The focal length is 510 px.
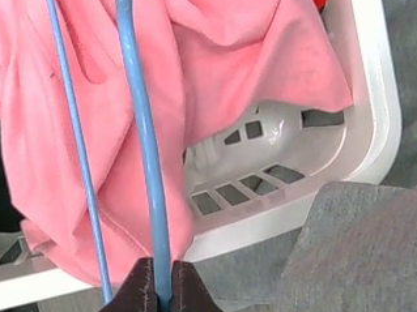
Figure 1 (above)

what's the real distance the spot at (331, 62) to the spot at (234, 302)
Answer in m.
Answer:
About 0.226 metres
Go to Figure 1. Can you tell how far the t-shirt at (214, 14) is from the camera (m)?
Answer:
About 0.285 metres
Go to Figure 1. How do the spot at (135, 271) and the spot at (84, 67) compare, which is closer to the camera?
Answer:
The spot at (135, 271)
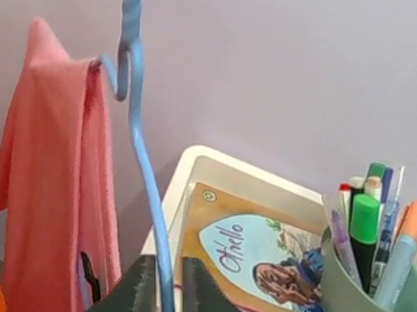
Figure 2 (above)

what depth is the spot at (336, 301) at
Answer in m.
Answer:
About 0.414 metres
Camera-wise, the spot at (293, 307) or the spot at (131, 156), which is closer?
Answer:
The spot at (293, 307)
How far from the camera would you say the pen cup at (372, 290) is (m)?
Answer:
About 0.415 metres
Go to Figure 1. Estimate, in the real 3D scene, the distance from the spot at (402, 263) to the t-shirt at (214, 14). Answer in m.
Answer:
About 0.169 metres
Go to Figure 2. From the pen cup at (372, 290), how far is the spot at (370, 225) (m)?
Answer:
About 0.058 metres
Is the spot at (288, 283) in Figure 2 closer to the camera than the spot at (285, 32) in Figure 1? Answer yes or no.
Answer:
No
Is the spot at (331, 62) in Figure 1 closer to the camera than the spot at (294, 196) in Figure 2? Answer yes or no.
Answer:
Yes
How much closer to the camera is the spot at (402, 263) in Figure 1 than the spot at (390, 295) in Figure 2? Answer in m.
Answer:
0.229 metres
